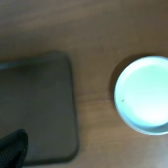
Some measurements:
The camera's distance to the white round shallow plate at (155, 93) comes out to 16 in.
Laterally, the white round shallow plate at (155, 93) lies away from the gripper tips by 5 in to the right.
